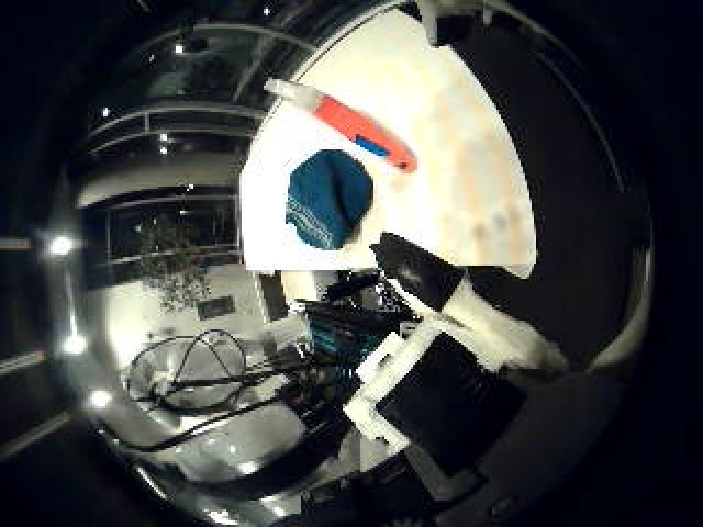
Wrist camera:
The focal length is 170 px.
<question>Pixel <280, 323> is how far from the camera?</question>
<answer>52.2cm</answer>
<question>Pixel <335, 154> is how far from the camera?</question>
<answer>39.8cm</answer>
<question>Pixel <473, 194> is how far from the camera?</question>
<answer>23.0cm</answer>
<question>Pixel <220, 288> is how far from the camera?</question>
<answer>283.1cm</answer>
